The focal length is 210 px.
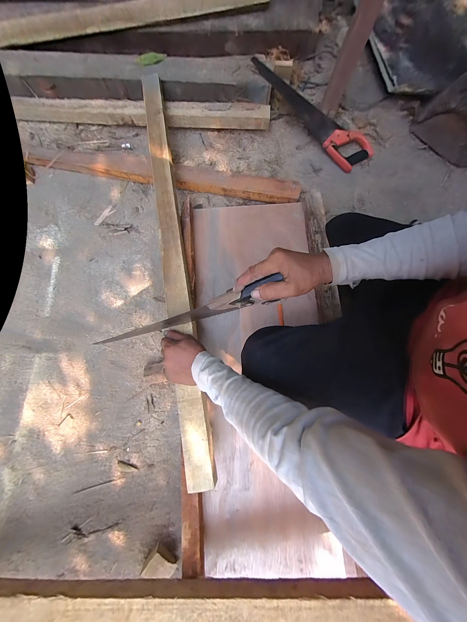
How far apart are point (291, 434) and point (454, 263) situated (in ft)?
1.030

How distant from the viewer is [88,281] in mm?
657

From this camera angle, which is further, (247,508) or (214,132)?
(214,132)

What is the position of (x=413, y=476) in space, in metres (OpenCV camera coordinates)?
(0.125, 0.115, 0.148)

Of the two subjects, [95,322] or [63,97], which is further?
[63,97]

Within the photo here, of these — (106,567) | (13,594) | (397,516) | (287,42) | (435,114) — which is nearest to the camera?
(397,516)

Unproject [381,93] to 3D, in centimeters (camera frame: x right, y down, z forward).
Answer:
(57.4, -84.2, 82.3)

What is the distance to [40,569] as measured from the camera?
50.0 centimetres

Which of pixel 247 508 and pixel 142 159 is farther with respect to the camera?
pixel 142 159

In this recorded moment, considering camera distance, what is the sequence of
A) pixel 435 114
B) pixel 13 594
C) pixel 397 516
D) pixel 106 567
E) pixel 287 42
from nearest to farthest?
1. pixel 397 516
2. pixel 13 594
3. pixel 106 567
4. pixel 435 114
5. pixel 287 42

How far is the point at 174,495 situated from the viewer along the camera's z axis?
1.803ft

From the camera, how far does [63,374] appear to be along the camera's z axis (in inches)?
23.97

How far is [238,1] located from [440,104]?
735mm

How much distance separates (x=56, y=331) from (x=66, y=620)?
603 millimetres

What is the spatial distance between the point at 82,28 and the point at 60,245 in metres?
0.746

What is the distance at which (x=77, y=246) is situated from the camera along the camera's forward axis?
2.229 ft

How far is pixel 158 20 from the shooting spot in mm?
722

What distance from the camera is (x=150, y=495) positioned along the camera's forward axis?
0.546 meters

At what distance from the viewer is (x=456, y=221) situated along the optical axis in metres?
0.286

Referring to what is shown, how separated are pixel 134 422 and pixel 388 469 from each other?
0.603m

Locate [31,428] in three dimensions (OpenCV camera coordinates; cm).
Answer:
(-54.4, 31.6, 57.3)

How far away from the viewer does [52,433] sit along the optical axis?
576mm

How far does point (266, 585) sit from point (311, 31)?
162.3cm
